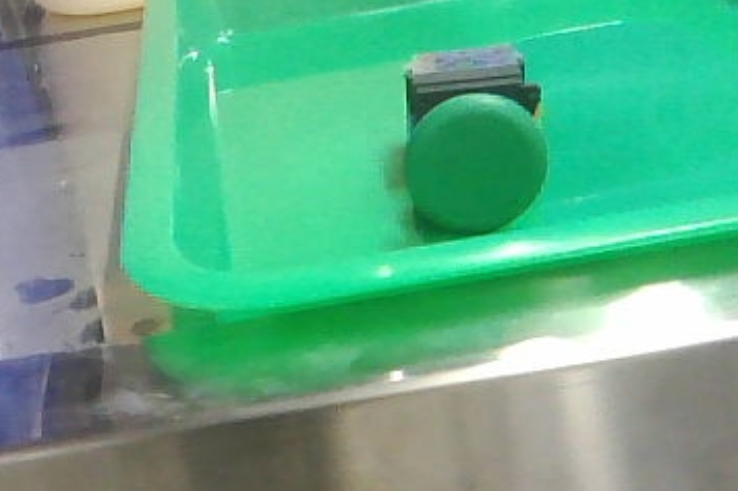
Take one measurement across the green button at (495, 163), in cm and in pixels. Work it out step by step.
Physical span ≈ 3.6 cm
Endpoints: (407, 163), (546, 163)
Span in the image = 546 - 407 = 139 px
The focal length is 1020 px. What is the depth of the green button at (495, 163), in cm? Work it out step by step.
Distance from the camera = focal length * physical span / span in the image = 1020 * 3.6 / 139 = 26.4 cm
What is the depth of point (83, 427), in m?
0.19
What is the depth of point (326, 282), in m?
0.22
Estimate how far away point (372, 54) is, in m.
0.44
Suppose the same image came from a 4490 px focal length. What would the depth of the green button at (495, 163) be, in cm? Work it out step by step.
Distance from the camera = focal length * physical span / span in the image = 4490 * 3.6 / 139 = 116.3 cm
